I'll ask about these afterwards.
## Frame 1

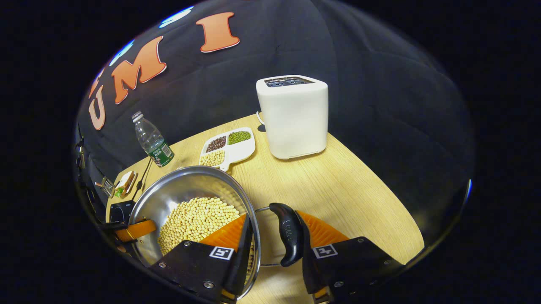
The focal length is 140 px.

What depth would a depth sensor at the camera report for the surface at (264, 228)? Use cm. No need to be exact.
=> 16 centimeters
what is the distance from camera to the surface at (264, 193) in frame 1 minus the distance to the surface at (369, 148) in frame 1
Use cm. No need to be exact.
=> -32 centimeters
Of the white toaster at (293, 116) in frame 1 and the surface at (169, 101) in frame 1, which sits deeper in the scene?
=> the surface at (169, 101) in frame 1
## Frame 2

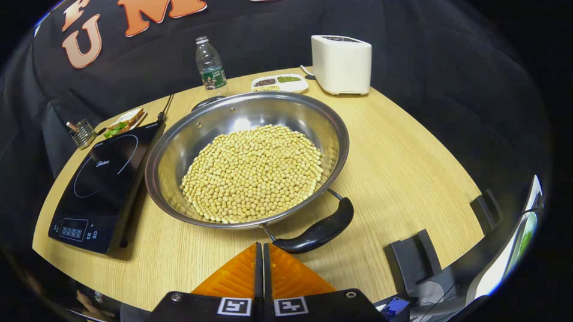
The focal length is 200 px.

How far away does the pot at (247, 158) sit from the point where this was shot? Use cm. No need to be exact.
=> 26 centimeters
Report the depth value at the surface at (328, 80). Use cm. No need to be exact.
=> 41 centimeters
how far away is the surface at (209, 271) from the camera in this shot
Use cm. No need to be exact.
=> 16 centimeters
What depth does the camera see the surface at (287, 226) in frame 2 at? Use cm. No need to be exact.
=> 20 centimeters
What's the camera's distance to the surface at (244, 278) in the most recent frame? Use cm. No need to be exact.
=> 9 centimeters
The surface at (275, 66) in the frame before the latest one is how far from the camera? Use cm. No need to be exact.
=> 47 centimeters
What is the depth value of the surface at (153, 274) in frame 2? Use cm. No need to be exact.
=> 14 centimeters
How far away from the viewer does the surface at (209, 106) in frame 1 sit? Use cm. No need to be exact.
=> 51 centimeters
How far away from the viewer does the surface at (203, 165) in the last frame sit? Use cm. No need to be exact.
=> 25 centimeters
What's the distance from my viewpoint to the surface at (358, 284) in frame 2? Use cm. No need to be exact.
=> 14 centimeters
